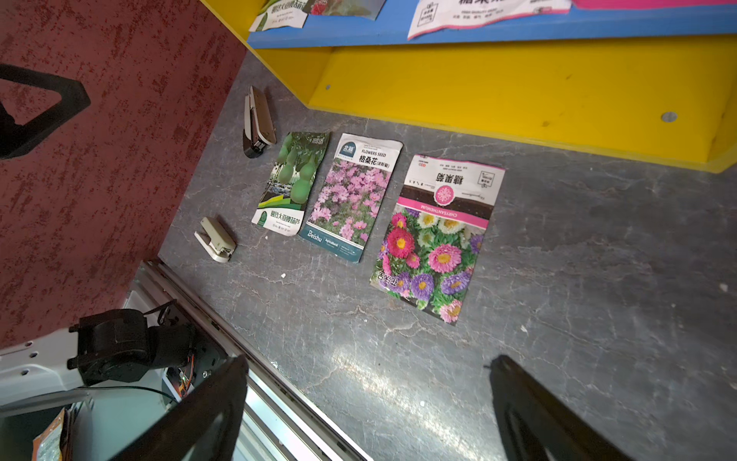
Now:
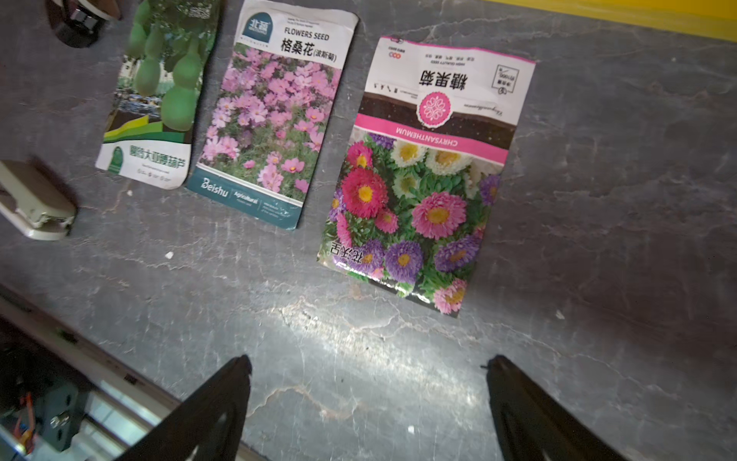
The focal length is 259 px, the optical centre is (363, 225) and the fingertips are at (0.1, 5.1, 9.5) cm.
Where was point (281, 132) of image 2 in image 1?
[355, 205]
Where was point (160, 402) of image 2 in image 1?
[264, 370]
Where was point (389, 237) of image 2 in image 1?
[414, 271]
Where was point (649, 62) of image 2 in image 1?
[575, 170]
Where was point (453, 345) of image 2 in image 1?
[452, 345]
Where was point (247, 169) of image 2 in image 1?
[334, 226]
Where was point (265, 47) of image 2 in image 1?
[350, 159]
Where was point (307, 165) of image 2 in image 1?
[368, 225]
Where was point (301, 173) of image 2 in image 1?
[364, 229]
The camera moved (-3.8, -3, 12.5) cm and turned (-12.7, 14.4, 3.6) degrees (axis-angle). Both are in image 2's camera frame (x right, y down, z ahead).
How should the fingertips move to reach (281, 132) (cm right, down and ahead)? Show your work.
Match in image 1: (355, 205)
Lens distortion: small, but non-square pixels can throw off triangulation
Depth: about 21.7 cm
Right of the camera: about -6.9 cm
Down from the camera: about -7.3 cm
Offset = (right, down, depth) - fingertips = (-6.9, -7.3, 21.7) - (0.1, 5.1, 9.5) = (-7.0, -12.4, 12.2) cm
If I closed now, would that point be between the fingertips? no
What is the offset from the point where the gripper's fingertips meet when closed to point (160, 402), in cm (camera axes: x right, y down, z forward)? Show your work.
Match in image 1: (264, 370)
Lens distortion: small
Without the rotation = (264, 370) rotated by (12.7, -14.4, -3.6) degrees = (203, 323)
Parallax in y = 323 - 402 = -79 px
Pixels from centre = 323 - 225 = 98 px
Depth = (focal length * move down - pixels from centre * move ahead) / parallax = (259 * (-3) - 98 * 12.5) / (-79) = (-777 - 1225) / (-79) = -2002 / (-79) = 25.3 cm
Right of the camera: about -20.0 cm
Down from the camera: about 16.2 cm
Offset = (right, down, depth) - fingertips = (-20.0, 16.2, 25.3) - (0.1, 5.1, 9.5) = (-20.1, 11.1, 15.8) cm
If I closed now, would that point be between the fingertips? no
